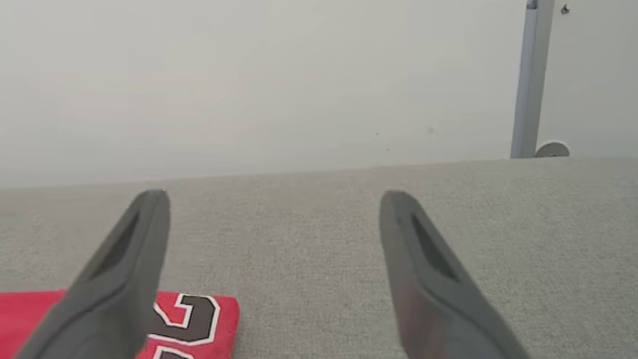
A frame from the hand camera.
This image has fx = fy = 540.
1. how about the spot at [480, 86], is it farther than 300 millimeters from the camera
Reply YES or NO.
YES
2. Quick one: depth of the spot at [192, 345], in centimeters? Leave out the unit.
28
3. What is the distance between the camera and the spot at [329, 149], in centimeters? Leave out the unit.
69
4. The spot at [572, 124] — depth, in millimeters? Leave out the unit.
686
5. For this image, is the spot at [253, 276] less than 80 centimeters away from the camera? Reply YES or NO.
YES
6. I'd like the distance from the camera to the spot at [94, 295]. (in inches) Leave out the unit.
3
